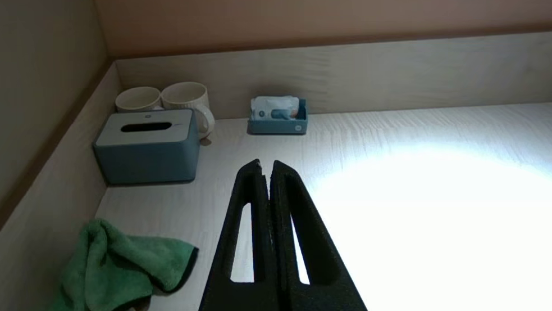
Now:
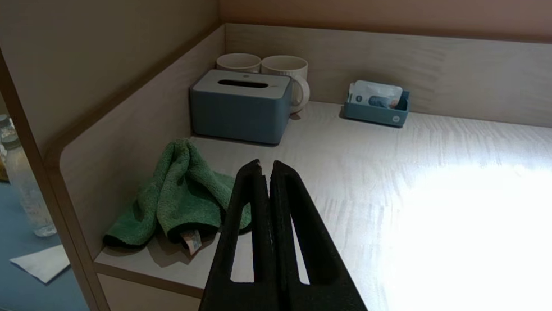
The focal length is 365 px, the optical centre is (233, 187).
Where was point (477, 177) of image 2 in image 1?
[375, 175]
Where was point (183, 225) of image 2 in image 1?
[114, 310]
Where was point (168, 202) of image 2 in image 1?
[95, 290]
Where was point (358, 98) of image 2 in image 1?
[261, 113]
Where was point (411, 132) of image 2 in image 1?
[314, 137]
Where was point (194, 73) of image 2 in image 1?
[94, 126]
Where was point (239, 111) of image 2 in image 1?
[148, 157]
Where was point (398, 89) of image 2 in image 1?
[295, 99]
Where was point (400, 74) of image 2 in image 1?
[294, 82]
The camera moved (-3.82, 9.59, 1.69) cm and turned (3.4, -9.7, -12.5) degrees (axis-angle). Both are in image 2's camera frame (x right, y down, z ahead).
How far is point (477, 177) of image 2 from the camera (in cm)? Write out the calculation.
Same point in image 1: (375, 175)
Lens distortion: small
Without the rotation = (375, 175) rotated by (-3.4, 9.7, 12.5) degrees = (449, 237)
Shift in y = 237 - 177 = 60 px
Pixels from centre = 237 - 187 = 50 px
Depth = (focal length × move down - pixels from centre × move ahead) / shift = (365 × 9.59 - 50 × 1.69) / 60 = (3500.35 - 84.5) / 60 = 3415.85 / 60 = 56.9 cm
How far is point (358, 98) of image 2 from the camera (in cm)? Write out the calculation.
Same point in image 1: (261, 113)
Lens distortion: small
Without the rotation = (261, 113) rotated by (-3.4, 9.7, 12.5) degrees = (337, 148)
Shift in y = 148 - 98 = 50 px
Pixels from centre = 148 - 187 = -39 px
Depth = (focal length × move down - pixels from centre × move ahead) / shift = (365 × 9.59 - (-39) × 1.69) / 50 = (3500.35 - (-65.91)) / 50 = 3566.26 / 50 = 71.3 cm
